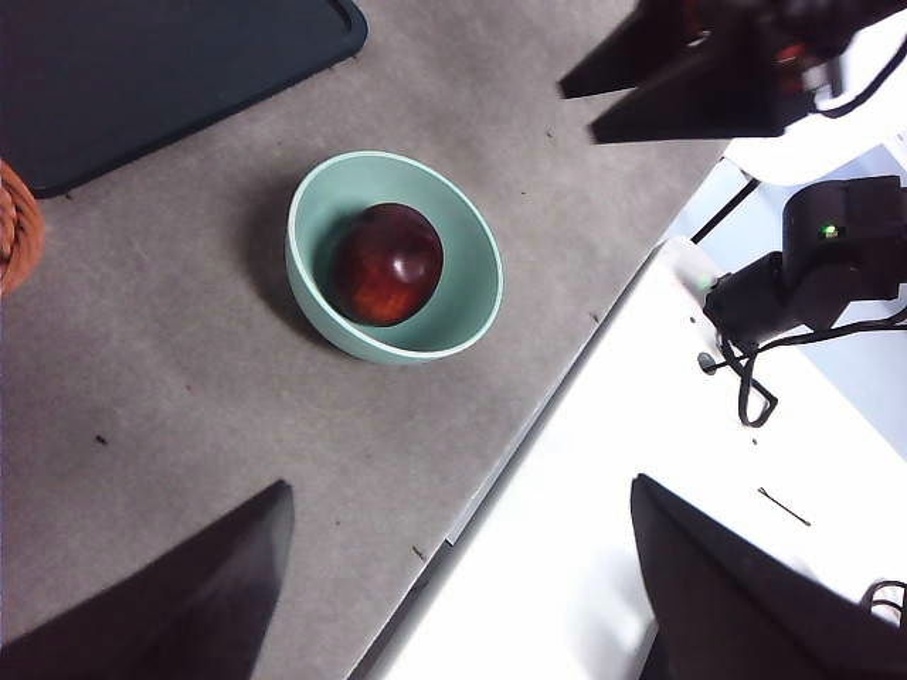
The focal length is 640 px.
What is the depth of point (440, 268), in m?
0.355
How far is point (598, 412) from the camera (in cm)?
43.8
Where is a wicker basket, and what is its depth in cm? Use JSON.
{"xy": [20, 216], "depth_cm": 24.0}
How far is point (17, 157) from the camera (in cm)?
30.5
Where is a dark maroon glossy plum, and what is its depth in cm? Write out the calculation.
Location: (389, 261)
Edges: (344, 239), (431, 295)
Apparent size = √((431 - 344)² + (295 - 239)²) = 103 px
Physical size ≈ 5.4 cm
Distance from the camera = focal length · physical size / apparent size = 640 · 5.4 / 103 = 33.6 cm
